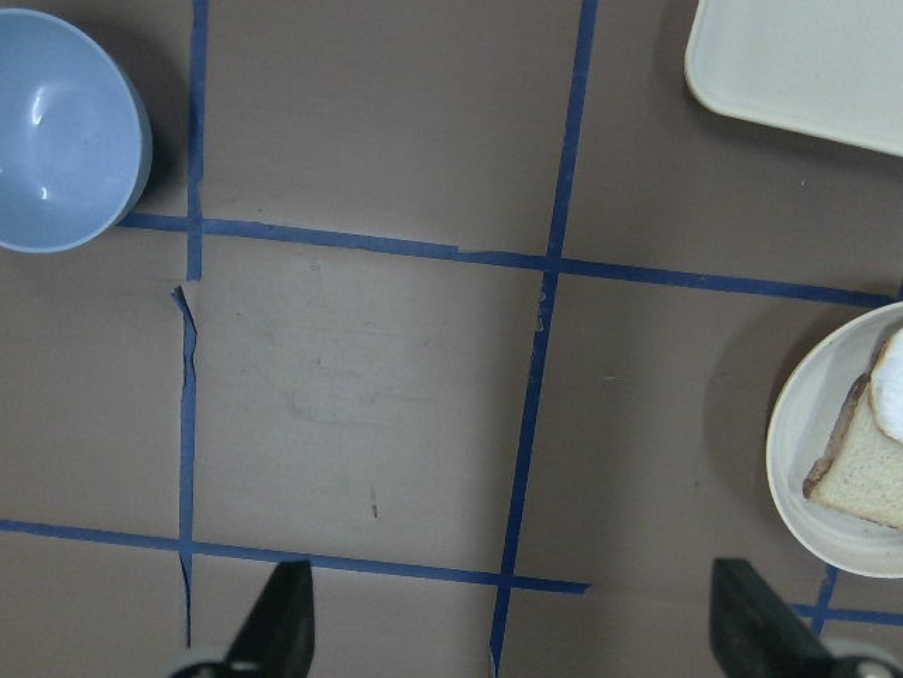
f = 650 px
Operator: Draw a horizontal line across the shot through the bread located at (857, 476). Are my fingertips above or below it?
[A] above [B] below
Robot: B
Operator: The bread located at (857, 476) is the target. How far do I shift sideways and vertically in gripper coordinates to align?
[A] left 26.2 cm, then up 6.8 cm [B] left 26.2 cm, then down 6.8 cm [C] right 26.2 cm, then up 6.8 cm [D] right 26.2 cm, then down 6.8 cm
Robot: D
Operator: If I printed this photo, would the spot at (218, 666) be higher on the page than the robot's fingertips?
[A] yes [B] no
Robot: B
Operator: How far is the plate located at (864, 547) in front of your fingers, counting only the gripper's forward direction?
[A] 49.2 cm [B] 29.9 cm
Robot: B
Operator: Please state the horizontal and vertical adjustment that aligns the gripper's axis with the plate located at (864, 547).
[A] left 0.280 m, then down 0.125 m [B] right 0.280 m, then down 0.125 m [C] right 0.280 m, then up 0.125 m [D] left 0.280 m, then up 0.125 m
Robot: B
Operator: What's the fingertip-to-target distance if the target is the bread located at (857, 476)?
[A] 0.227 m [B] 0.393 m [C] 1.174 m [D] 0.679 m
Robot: B
